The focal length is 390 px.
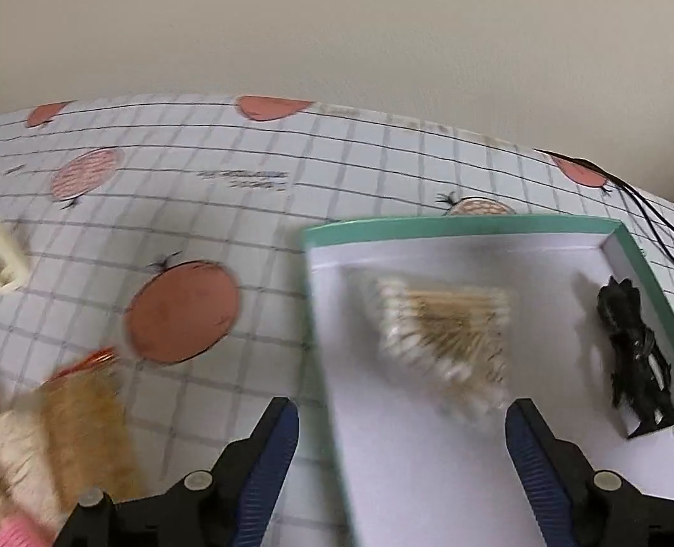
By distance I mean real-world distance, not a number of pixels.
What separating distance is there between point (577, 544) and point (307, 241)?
0.569ft

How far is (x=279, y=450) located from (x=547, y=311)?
186mm

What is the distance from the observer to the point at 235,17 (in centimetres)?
29.3

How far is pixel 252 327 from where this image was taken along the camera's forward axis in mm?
200

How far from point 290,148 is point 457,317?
0.19m

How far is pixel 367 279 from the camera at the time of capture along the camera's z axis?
190mm

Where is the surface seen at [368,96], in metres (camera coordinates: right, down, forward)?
(0.024, -0.167, 0.338)

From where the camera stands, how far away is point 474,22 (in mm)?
270

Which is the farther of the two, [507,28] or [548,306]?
[507,28]

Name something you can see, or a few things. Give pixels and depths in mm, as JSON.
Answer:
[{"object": "green tray", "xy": [452, 229], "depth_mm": 217}]

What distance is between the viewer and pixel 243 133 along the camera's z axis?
0.964ft

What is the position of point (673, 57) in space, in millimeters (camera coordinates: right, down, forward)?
(310, -227, 226)

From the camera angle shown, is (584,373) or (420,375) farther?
(584,373)

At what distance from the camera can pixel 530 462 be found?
0.08 metres

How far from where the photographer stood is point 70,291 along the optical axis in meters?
0.21

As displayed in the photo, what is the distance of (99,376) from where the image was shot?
157 mm

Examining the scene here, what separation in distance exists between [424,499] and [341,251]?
13.4cm

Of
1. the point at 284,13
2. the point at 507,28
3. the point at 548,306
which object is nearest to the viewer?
the point at 548,306
